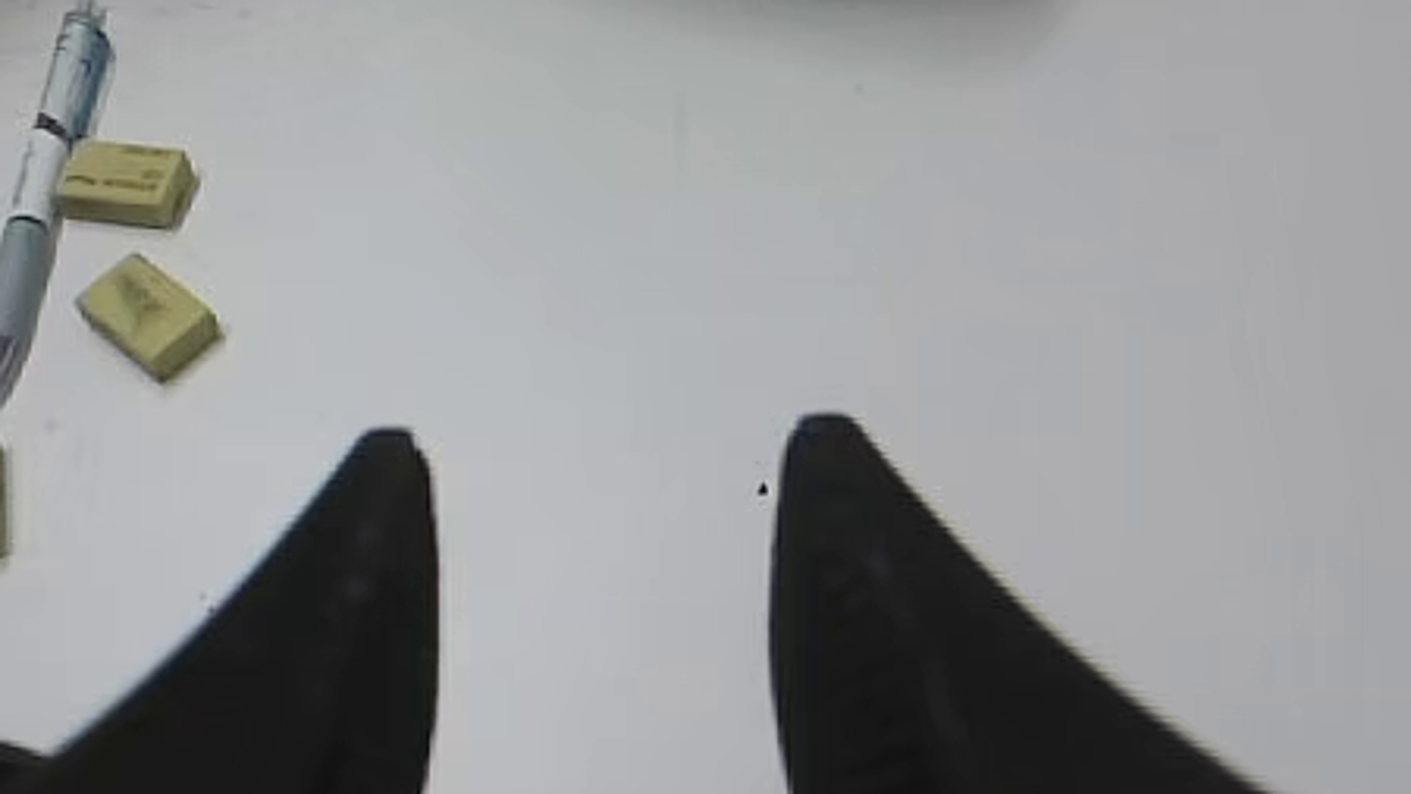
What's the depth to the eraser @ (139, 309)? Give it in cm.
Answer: about 39.7 cm
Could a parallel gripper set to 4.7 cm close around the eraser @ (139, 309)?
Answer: yep
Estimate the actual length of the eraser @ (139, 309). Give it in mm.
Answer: about 33 mm
